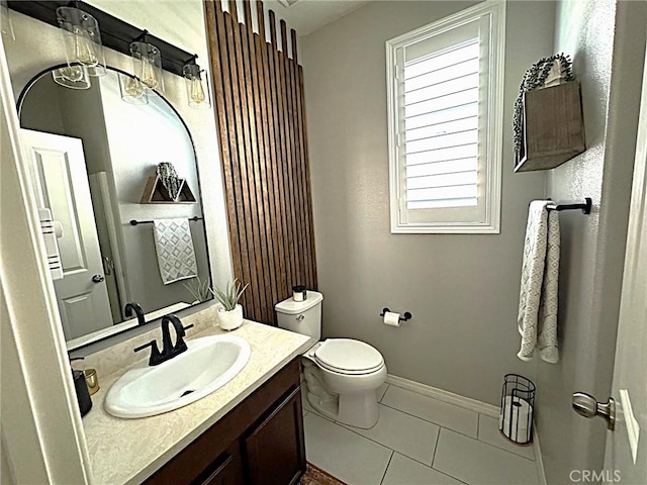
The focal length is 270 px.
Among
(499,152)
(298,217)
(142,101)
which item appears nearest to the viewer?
(142,101)

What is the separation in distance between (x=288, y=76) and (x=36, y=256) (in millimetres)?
2100

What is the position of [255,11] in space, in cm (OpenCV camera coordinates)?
(-44, -149, 174)

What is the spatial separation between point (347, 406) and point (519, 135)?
180 cm

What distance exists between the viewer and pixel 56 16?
37.5 inches

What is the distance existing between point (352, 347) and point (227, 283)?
958 mm

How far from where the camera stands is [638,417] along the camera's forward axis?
0.45 meters

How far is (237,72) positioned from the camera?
5.45 ft

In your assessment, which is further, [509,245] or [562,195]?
[509,245]

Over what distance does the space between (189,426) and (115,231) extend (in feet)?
2.78

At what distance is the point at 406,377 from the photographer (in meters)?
2.08

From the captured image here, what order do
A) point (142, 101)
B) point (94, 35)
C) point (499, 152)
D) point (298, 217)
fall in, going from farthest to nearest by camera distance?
point (298, 217), point (499, 152), point (142, 101), point (94, 35)

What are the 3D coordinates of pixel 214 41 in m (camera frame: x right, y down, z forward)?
(-0.61, -1.13, 1.52)

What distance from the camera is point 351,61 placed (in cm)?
194

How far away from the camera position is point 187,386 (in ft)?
3.87

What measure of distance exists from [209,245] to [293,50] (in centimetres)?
163

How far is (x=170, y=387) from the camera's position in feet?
3.74

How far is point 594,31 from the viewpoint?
779mm

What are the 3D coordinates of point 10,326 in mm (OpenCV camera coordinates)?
(-398, 107, 343)

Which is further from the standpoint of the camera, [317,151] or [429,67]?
[317,151]

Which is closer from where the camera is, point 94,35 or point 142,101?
point 94,35

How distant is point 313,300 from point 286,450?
0.94m

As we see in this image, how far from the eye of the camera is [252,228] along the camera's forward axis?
5.88ft
